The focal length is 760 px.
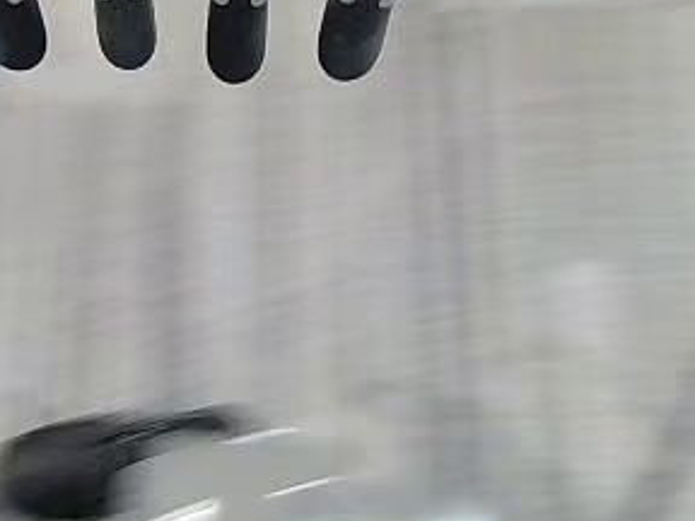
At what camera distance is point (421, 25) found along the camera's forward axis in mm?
623

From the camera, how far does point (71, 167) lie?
21.51 inches

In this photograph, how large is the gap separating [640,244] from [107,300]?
39.4 centimetres

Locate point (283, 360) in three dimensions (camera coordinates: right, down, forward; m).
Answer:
(-0.047, 0.073, 0.553)

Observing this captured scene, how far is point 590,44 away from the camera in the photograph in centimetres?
64.5

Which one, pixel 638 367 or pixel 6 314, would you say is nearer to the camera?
pixel 6 314

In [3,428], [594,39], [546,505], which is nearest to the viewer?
[3,428]

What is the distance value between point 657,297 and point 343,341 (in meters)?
0.229

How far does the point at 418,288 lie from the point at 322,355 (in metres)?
0.088

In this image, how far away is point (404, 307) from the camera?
578 millimetres

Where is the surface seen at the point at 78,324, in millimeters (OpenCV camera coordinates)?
(-194, 48, 527)

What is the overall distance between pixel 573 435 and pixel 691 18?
340mm

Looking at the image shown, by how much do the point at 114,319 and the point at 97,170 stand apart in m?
0.116

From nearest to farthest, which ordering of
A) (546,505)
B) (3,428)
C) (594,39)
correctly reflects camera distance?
(3,428)
(546,505)
(594,39)

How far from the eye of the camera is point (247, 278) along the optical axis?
0.559m

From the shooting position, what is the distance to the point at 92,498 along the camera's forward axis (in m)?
0.488

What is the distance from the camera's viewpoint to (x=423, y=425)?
560 millimetres

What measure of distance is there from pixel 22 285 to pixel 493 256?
34.8 centimetres

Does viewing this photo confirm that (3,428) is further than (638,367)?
No

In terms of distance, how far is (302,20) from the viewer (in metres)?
0.605

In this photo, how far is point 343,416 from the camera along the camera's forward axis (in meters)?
0.552

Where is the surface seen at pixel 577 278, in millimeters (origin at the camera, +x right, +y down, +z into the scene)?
(162, 13, 607)

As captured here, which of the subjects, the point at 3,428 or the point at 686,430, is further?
the point at 686,430
